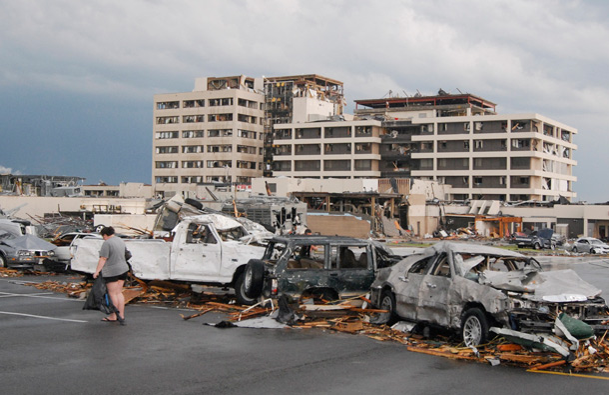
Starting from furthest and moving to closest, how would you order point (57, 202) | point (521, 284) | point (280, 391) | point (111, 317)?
point (57, 202) > point (111, 317) > point (521, 284) > point (280, 391)

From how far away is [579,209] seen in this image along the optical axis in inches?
2781

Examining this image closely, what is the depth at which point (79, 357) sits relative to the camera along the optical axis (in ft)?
31.0

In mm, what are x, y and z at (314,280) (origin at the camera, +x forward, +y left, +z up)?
(13836, -223, -1764)

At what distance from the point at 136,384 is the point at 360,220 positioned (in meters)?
52.4

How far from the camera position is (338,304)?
13.5 m

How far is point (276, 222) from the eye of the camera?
46531 millimetres

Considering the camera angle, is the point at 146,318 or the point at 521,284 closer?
the point at 521,284

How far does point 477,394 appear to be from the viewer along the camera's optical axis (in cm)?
782

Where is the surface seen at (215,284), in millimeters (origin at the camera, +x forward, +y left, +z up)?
(15812, 2173, -2113)

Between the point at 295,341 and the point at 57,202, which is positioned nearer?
the point at 295,341

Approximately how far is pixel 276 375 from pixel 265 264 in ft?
18.9

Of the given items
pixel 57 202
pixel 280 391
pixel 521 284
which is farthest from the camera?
pixel 57 202

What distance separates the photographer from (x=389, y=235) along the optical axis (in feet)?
215

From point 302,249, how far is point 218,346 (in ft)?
14.8

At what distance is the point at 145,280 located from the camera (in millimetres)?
17188

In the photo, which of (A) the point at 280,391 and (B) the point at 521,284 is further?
(B) the point at 521,284

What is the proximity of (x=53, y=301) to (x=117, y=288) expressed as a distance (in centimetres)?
459

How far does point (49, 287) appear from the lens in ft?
61.8

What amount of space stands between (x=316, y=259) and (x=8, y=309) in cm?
693

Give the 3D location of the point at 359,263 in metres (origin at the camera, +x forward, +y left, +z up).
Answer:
(14.77, -1.26, -1.50)

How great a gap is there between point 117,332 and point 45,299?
18.6 feet

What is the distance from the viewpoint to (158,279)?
54.2 ft
